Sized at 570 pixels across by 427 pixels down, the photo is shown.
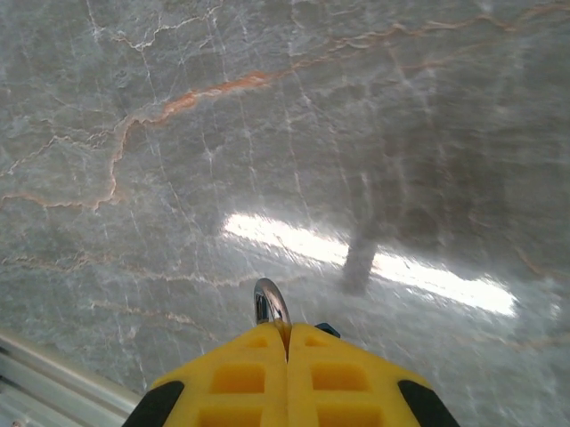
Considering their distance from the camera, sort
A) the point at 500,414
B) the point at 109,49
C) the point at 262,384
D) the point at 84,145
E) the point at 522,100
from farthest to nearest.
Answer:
the point at 84,145
the point at 109,49
the point at 500,414
the point at 522,100
the point at 262,384

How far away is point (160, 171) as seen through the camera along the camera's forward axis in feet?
0.541

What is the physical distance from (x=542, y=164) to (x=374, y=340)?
90 millimetres

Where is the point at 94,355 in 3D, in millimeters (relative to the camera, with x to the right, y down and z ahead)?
(-125, 93, 222)

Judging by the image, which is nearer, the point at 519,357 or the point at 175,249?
the point at 519,357

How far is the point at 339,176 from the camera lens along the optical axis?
5.26 inches

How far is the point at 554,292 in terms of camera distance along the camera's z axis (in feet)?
0.381

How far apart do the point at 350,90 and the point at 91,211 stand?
15.2 centimetres

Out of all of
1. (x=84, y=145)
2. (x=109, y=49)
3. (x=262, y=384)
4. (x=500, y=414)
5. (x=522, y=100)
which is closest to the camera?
(x=262, y=384)

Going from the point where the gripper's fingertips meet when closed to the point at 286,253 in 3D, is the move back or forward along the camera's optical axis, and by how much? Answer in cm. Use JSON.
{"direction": "forward", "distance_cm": 5.7}

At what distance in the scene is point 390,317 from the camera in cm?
14.0

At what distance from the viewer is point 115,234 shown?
0.613 feet

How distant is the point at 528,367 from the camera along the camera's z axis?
0.125 meters

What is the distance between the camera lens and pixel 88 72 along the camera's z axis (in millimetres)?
166

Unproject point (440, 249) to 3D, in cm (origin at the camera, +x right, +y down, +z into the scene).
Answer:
(5.5, 1.4, 12.6)

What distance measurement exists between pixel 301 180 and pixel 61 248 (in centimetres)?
16.1

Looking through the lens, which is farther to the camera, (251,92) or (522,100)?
(251,92)

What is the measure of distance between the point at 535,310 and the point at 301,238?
0.088 metres

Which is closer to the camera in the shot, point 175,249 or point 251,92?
point 251,92

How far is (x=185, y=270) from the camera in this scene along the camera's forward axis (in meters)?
0.175

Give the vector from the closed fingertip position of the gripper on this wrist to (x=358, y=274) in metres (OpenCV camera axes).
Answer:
(0.028, -0.009, 0.047)

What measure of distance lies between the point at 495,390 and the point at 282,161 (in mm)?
121

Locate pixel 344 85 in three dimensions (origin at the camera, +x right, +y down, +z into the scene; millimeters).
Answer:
(20, -45, 125)

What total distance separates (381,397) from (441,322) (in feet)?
0.283

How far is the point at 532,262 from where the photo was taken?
0.382ft

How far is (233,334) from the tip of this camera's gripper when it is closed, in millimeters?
89

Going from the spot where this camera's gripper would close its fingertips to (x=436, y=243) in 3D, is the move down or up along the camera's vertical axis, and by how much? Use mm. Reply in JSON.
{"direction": "up", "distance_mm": 23}
